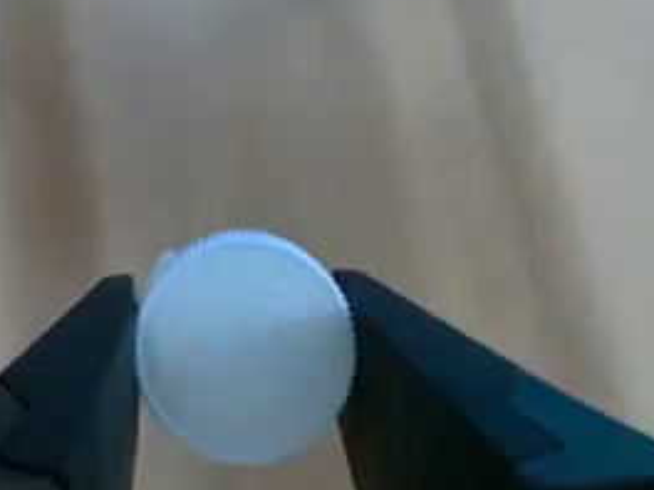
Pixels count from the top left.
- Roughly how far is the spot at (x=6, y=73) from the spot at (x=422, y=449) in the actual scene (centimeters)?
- It comes to 31.1 centimeters.
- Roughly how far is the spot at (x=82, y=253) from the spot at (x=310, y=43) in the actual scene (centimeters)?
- It comes to 13.9 centimeters.
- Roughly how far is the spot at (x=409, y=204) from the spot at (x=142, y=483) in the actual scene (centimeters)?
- It comes to 15.9 centimeters.
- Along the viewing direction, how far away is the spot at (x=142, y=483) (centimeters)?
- Around 31.2 centimeters.
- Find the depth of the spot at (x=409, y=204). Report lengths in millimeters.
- I'd estimate 354 millimeters.
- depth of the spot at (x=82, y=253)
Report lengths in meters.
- I'd estimate 0.324 meters.
